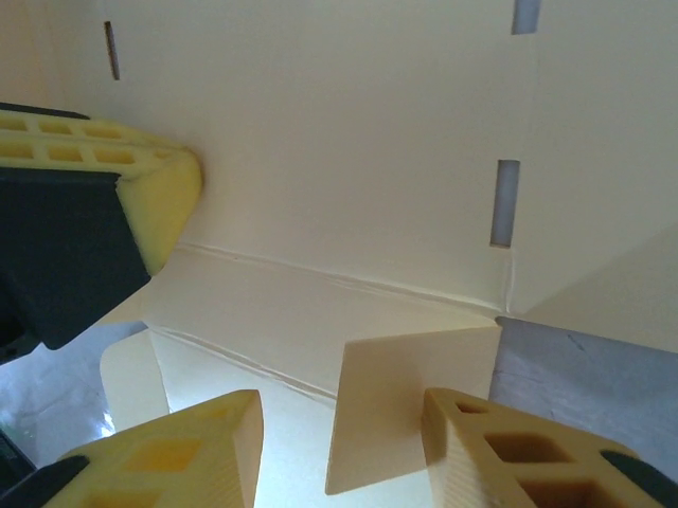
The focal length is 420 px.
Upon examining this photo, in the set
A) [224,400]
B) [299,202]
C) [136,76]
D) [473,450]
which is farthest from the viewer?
[136,76]

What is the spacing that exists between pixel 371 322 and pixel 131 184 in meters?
0.077

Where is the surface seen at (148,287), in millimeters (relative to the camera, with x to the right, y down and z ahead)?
(-84, 15, 189)

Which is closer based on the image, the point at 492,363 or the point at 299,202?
the point at 492,363

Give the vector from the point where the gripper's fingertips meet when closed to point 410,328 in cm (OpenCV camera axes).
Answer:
(2.0, -1.4, 2.6)

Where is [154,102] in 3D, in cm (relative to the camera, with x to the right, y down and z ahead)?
(-6.7, -5.7, 15.4)

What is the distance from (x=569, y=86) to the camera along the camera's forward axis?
0.275ft

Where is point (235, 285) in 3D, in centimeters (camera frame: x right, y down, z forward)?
(-3.7, 1.1, 15.5)

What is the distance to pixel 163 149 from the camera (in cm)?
13.4

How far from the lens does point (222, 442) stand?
2.66 inches

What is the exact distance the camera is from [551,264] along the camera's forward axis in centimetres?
9.4

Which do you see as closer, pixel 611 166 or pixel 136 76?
pixel 611 166

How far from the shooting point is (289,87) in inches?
4.72

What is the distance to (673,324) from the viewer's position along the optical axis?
8.5cm

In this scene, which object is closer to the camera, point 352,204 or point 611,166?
point 611,166

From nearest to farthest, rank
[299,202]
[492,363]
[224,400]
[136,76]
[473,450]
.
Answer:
1. [473,450]
2. [224,400]
3. [492,363]
4. [299,202]
5. [136,76]

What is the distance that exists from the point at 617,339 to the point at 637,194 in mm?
32

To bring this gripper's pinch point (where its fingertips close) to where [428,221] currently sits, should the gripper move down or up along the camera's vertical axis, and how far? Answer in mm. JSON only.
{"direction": "up", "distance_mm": 44}

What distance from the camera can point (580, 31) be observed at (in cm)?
8.0

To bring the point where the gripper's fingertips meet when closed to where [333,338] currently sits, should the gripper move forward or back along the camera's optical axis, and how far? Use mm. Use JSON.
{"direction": "forward", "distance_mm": 42}

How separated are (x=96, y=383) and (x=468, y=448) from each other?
251 millimetres

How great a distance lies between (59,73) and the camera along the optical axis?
0.183m

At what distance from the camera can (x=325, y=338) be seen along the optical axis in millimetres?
137

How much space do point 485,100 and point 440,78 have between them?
1.2cm

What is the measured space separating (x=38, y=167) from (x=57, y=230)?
16 mm

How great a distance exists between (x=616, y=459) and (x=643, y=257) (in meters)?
0.044

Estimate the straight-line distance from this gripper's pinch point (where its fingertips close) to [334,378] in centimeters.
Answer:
4.8
